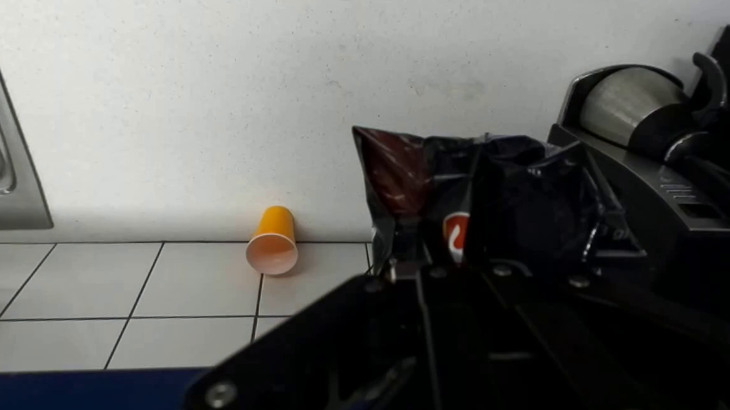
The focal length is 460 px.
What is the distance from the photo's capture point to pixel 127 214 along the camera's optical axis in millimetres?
875

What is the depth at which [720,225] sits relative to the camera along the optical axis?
55.0 cm

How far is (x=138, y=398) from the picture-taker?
0.26 m

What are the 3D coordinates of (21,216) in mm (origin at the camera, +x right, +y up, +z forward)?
(-639, -22, 854)

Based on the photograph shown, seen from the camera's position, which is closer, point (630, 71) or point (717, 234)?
point (717, 234)

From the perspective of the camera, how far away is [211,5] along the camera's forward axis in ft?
2.29

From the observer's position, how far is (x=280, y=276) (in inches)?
32.68

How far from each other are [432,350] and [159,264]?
2.773 feet

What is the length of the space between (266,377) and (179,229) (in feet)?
2.89

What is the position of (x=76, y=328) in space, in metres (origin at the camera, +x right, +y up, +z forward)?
(-0.437, -0.188, 0.696)

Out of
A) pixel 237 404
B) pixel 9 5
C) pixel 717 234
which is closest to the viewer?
pixel 237 404

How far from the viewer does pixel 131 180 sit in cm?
83.9

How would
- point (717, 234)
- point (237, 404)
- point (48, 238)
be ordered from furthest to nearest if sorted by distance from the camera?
point (48, 238)
point (717, 234)
point (237, 404)

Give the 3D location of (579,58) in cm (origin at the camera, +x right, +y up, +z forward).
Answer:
(35.5, 24.3, 77.4)

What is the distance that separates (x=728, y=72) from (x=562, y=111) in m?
0.24

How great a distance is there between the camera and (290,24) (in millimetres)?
719

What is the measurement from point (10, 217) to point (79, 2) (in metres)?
0.44

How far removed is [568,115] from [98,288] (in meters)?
0.86

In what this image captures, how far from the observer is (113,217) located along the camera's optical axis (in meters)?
0.88

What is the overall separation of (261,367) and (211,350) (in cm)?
65.1

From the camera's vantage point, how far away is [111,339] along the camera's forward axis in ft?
2.25

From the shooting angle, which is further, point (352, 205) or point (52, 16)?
point (352, 205)

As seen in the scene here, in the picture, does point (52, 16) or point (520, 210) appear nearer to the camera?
point (520, 210)
